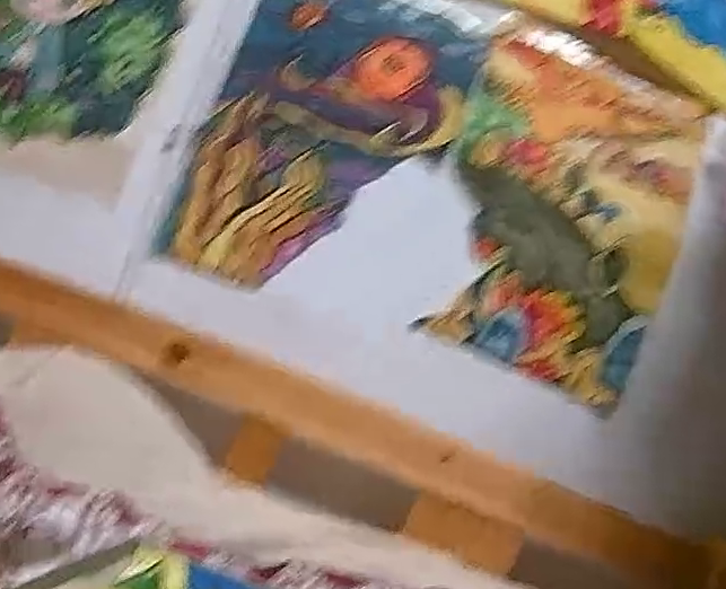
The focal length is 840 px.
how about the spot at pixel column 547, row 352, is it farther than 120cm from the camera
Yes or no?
No.
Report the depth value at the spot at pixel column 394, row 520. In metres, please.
0.81
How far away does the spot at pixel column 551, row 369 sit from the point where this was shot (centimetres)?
89
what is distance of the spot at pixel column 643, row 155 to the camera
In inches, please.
35
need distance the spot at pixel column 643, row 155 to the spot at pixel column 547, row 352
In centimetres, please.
25
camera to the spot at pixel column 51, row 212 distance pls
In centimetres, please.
90
